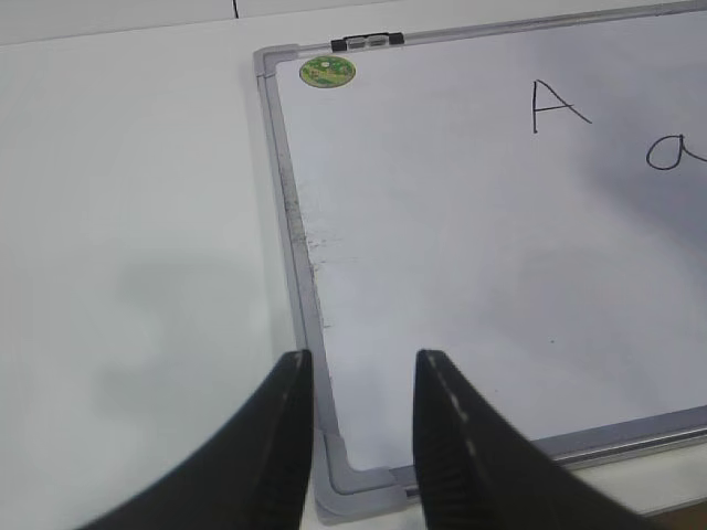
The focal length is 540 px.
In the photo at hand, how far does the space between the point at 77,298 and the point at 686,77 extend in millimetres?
565

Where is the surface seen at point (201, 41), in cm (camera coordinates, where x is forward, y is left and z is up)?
(58.9, 16.4, 22.1)

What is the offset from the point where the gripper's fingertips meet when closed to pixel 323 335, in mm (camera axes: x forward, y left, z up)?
(233, 23, -22)

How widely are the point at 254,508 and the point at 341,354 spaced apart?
28.1cm

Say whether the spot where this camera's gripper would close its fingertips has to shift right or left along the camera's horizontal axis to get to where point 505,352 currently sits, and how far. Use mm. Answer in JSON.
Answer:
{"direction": "right", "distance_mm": 93}

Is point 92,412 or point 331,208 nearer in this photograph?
point 92,412

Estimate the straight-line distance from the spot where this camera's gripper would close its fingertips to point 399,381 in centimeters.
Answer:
21.8

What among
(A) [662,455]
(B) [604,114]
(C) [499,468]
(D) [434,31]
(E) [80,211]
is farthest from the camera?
(D) [434,31]

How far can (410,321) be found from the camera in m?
0.358

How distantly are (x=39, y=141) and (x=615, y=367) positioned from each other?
19.42 inches

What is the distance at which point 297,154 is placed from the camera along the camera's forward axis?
0.464 metres

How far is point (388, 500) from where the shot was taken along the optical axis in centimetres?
28.6

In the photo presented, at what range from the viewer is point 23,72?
55.4 centimetres

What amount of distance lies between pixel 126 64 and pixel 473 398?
57.2 centimetres

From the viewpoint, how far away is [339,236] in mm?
405

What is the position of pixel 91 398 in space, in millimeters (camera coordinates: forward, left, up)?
(333, 160, -92)

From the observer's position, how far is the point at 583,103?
1.643 feet

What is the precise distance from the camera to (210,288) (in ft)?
1.259

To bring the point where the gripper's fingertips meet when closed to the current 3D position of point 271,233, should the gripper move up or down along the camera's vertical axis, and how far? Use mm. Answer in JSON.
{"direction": "up", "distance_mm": 46}

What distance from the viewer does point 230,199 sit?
44.0 centimetres

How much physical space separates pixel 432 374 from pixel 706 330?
0.327 m

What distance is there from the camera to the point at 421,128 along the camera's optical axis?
0.481m

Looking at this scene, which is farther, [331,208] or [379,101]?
[379,101]

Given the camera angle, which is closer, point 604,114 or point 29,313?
point 29,313

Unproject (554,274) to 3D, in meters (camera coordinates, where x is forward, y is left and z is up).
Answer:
(0.381, -0.140, -0.019)

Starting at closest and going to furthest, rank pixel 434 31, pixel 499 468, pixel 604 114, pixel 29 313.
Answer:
pixel 499 468 < pixel 29 313 < pixel 604 114 < pixel 434 31

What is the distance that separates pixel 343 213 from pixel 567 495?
0.358 m
